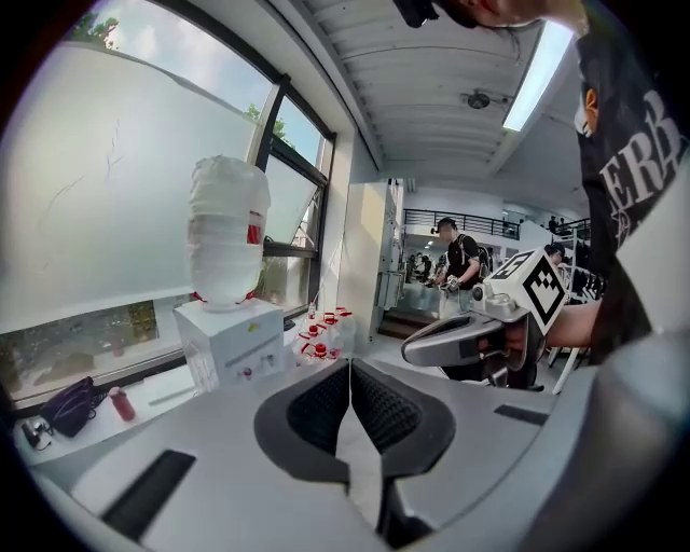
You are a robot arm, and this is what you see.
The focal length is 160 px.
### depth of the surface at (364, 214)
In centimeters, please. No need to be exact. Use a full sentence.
The depth of the surface at (364, 214) is 165 cm.

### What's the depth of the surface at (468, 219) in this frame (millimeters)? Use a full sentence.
From the lens, the surface at (468, 219) is about 5188 mm away.

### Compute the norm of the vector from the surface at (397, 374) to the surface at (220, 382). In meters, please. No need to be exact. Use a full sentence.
Measured in 3D, the distance from the surface at (397, 374) to the surface at (220, 382) is 0.54 m.

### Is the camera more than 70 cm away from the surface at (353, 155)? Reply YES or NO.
YES

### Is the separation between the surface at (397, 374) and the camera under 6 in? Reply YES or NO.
YES

